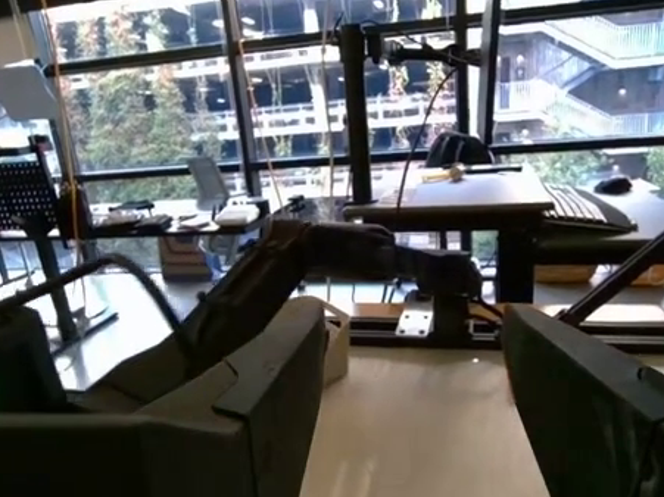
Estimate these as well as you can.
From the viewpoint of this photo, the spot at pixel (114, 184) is 3.77 metres away.
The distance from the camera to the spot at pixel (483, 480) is 0.45 metres.
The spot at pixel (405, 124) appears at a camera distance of 3.27 metres.
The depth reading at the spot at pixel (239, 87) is 3.43 metres.
